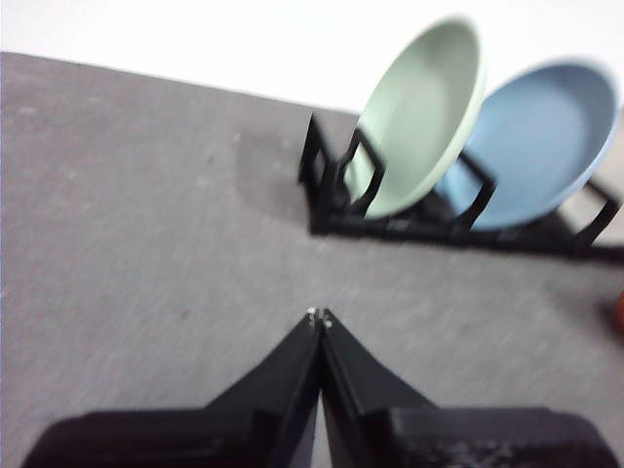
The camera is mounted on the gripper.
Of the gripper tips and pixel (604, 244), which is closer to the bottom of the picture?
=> the gripper tips
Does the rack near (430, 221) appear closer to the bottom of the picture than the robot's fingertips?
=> no
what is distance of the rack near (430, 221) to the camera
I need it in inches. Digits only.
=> 18.5
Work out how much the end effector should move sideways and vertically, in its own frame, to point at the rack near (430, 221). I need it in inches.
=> right: 4.6, then down: 3.1
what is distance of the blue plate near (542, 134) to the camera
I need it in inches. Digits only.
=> 18.9
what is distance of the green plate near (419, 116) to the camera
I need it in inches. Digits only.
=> 17.8
